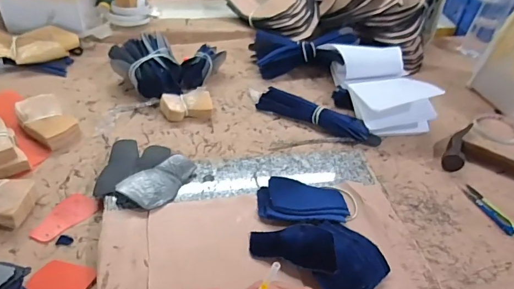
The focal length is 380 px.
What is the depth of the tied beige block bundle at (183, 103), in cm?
67.5
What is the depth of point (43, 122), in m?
0.60
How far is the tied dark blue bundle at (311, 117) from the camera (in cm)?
68.3
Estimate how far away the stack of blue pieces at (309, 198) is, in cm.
53.0
